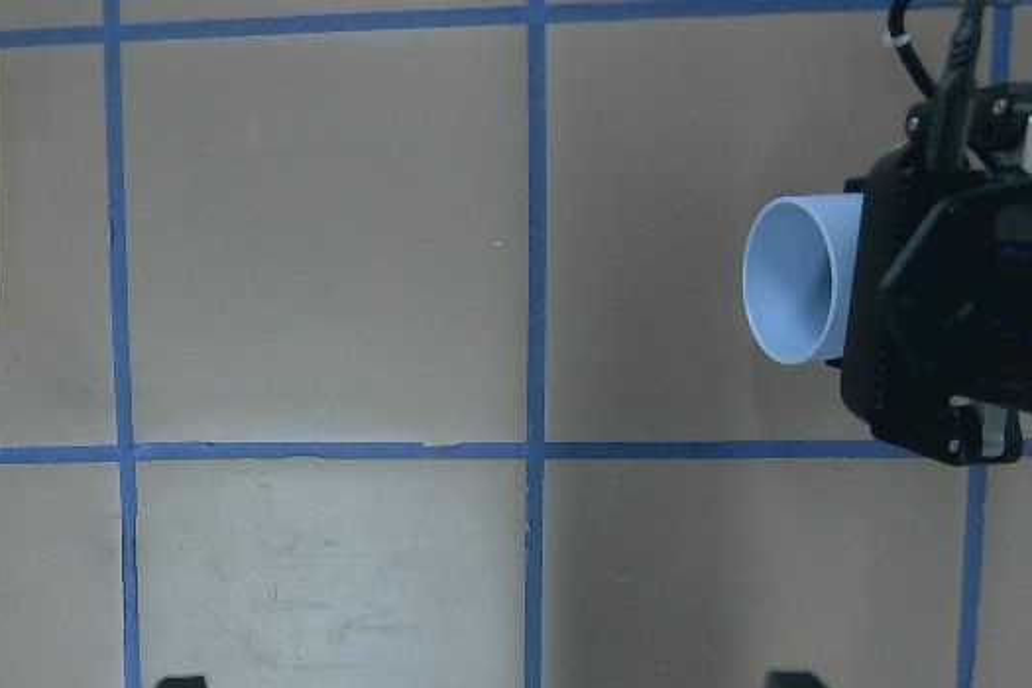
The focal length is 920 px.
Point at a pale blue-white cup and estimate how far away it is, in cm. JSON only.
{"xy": [802, 240], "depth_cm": 42.8}
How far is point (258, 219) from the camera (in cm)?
52.4
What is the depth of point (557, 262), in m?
0.511
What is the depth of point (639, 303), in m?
0.509
